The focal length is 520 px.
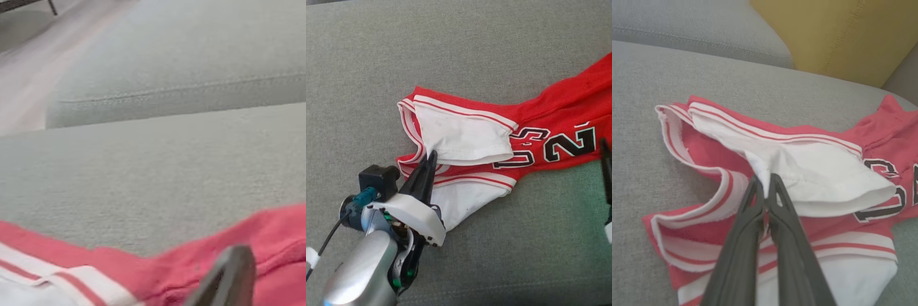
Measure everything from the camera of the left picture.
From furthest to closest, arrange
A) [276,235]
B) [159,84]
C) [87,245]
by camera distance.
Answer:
[159,84], [87,245], [276,235]

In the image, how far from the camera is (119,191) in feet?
1.201

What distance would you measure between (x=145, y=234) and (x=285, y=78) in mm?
333

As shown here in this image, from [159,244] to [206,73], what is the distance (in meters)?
0.366

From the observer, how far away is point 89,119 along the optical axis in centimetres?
69.0

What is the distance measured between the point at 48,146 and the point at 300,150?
0.228 meters

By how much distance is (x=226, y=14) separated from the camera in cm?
70.9

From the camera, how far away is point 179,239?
0.294 metres

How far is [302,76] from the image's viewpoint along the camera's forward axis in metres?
0.572

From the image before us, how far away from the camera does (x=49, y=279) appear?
0.845ft

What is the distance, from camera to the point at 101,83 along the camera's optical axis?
697mm

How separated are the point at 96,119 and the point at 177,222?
0.393 m

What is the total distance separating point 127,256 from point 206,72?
1.288ft

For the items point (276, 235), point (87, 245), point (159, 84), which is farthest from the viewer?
point (159, 84)

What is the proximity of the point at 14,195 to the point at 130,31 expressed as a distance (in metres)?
0.411

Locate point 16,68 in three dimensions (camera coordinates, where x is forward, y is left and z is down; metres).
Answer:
(2.152, 0.448, -0.286)

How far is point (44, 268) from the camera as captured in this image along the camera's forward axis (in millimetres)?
302

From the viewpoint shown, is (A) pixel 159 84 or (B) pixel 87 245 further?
(A) pixel 159 84

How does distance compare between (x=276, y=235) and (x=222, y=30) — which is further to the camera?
(x=222, y=30)

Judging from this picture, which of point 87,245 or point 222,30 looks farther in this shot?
point 222,30

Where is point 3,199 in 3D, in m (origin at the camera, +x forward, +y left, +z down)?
(0.414, 0.097, 0.034)

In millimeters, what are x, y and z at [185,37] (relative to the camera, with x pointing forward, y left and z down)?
(700, -41, -145)

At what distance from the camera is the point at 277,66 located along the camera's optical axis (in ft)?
1.938
